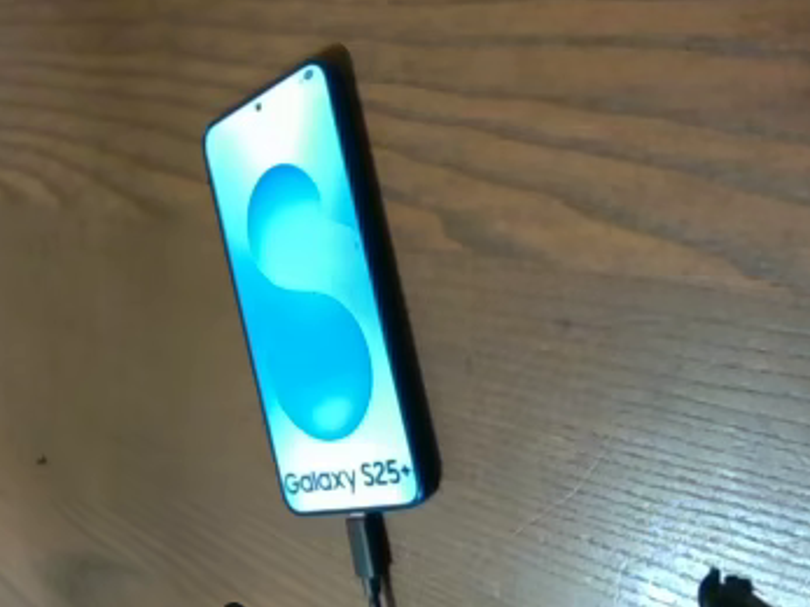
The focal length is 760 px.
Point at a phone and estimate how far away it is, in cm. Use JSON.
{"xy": [292, 178], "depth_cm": 27.1}
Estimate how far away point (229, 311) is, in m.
0.32
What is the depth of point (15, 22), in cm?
37.9
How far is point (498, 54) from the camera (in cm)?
22.5
